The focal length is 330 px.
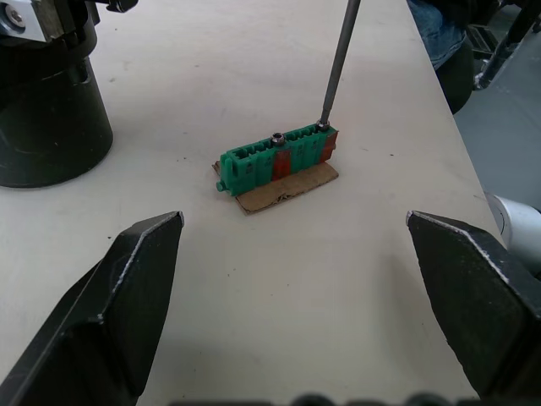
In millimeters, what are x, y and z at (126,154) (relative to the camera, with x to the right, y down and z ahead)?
(-56, -18, 133)

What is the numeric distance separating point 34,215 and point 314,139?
3.87 inches

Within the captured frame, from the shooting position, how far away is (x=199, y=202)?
11.9 centimetres

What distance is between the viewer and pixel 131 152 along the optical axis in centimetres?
13.4

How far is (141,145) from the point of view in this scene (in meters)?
0.138

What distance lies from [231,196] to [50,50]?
0.068m

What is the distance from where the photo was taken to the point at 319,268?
103 millimetres

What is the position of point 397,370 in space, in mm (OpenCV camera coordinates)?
(32, 43, 83)

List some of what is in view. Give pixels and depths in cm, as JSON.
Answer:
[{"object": "small green-and-brown block", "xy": [275, 156], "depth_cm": 11.9}]

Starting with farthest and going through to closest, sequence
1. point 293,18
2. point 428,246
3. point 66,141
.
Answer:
point 293,18 → point 66,141 → point 428,246

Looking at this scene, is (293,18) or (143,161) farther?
(293,18)

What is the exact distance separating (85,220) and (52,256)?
1.5cm

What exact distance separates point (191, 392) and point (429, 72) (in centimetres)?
20.8

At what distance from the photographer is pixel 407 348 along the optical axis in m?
0.087

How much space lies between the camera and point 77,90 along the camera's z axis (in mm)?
106

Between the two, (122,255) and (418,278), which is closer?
(122,255)

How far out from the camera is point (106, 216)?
4.37 inches

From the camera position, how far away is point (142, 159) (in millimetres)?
132
